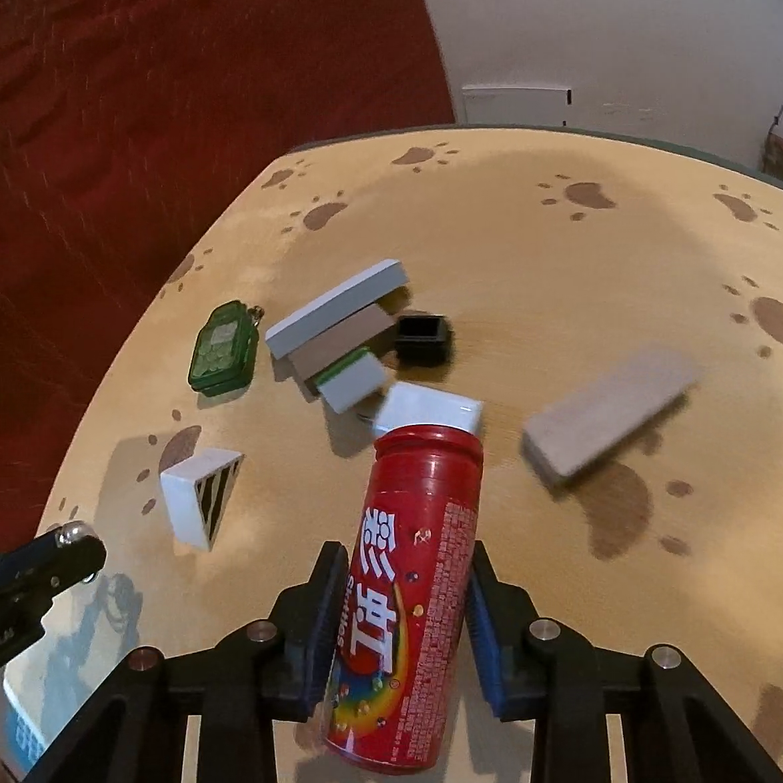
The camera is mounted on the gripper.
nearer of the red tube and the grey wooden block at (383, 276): the red tube
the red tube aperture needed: 0.029 metres
